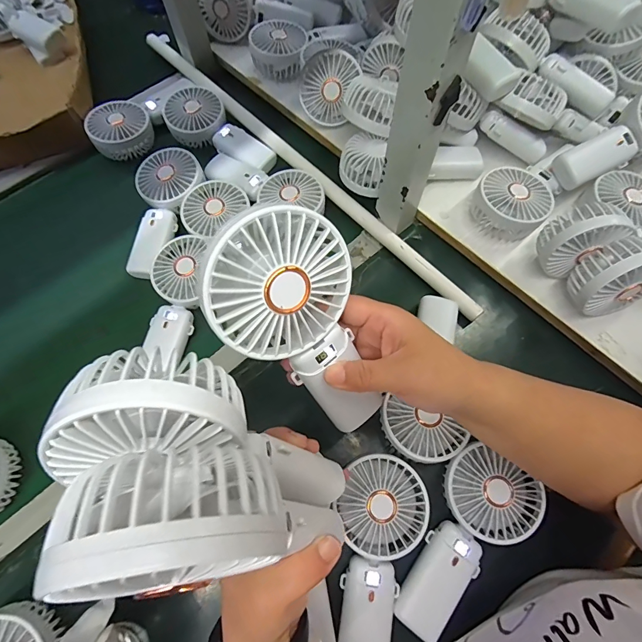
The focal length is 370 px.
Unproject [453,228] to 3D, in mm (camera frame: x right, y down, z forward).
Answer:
(169, -118, 477)

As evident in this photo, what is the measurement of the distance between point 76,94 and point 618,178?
2.384 ft

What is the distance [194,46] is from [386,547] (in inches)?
28.24

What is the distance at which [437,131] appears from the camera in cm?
35.0

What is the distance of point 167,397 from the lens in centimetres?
15.6

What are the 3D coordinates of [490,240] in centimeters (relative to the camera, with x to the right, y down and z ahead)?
(21.1, -10.0, 46.4)

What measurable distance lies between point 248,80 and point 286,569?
0.643m

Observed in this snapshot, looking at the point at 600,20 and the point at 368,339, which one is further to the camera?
the point at 600,20

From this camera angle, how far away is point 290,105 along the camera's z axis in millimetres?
557

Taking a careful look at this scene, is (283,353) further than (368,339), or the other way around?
(368,339)

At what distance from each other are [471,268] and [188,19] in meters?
0.546

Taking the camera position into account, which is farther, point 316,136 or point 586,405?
point 316,136

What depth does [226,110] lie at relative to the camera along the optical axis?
0.562 m

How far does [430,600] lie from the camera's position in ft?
1.094

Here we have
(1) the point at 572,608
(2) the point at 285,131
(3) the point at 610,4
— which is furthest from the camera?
(2) the point at 285,131

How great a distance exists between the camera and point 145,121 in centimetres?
54.9

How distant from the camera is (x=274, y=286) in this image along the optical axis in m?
0.203

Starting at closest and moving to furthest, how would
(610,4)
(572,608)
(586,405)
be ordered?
(572,608), (586,405), (610,4)

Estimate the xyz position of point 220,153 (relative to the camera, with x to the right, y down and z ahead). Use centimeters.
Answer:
(-14.6, -24.3, 54.3)

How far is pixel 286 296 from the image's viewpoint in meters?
0.208

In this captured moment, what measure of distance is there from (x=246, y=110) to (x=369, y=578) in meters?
0.606

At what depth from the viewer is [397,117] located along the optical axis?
0.349m

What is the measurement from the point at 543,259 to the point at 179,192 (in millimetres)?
454
